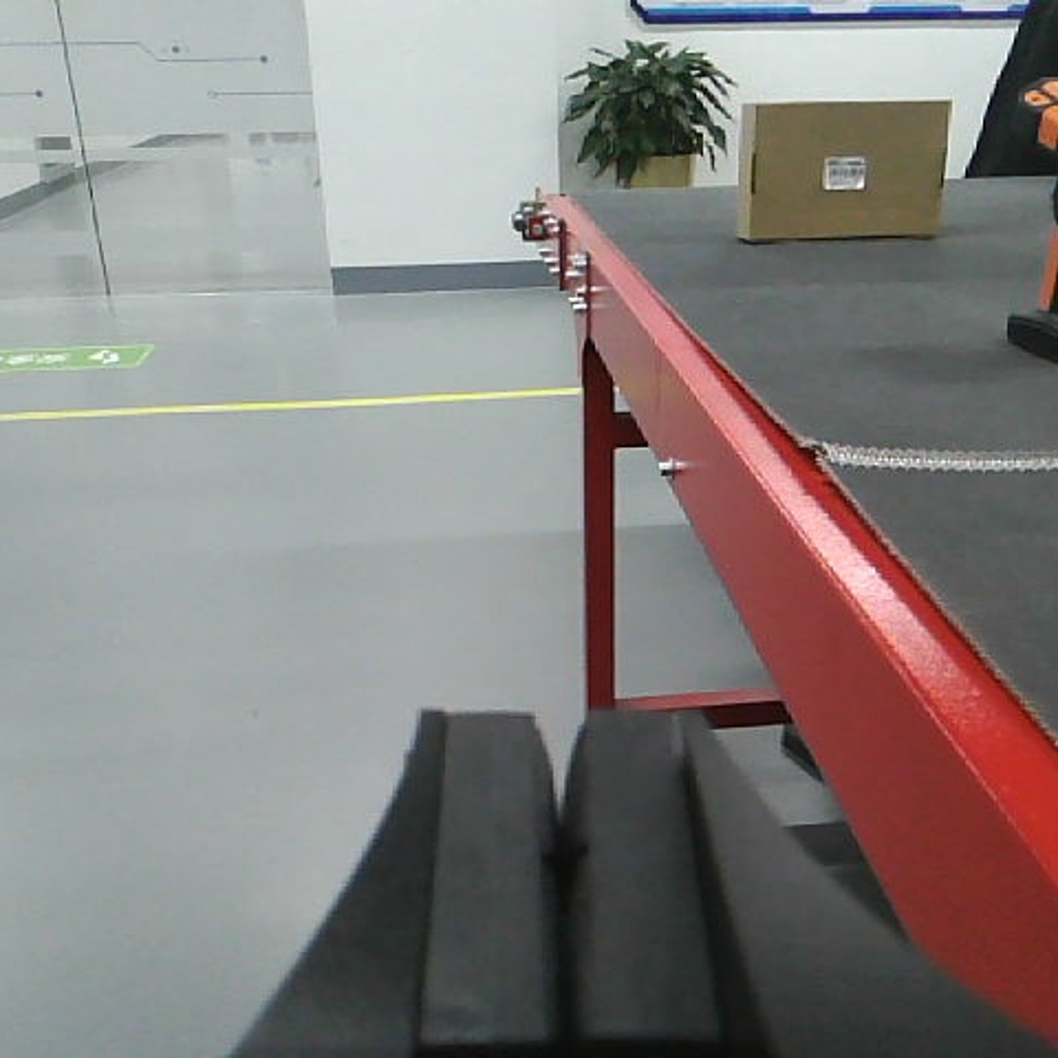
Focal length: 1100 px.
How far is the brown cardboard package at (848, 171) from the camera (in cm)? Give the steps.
Physical size ~ 24.8 cm
Opposite edges: (741, 171), (944, 171)
Size in the image = 944 - 741 = 203 px
Distance from the camera = focal length * physical size / size in the image = 1100 * 24.8 / 203 = 134.4 cm
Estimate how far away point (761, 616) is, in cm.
60.9
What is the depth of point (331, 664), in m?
1.821
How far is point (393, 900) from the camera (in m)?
0.091
